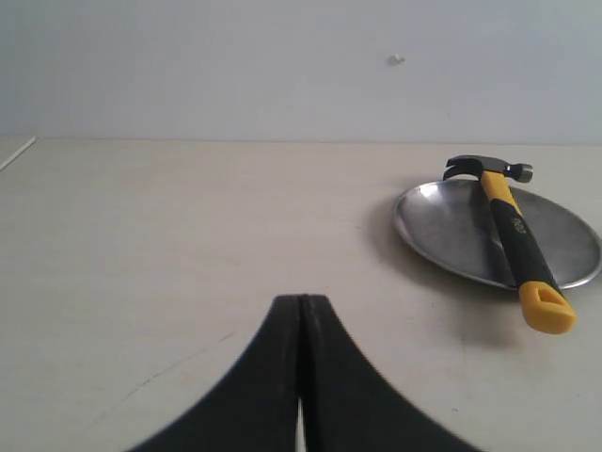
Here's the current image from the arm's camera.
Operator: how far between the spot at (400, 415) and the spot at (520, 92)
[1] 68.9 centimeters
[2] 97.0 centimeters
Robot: 1
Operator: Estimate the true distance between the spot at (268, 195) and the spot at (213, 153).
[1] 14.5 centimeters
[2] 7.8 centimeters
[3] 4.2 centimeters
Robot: 1
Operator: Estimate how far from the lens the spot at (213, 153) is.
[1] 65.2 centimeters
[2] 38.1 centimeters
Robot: 1
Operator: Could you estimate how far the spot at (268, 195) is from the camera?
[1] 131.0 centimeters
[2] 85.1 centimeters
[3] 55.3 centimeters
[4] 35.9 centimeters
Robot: 3
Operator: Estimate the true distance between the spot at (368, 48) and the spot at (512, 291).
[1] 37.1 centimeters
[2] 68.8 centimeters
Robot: 1
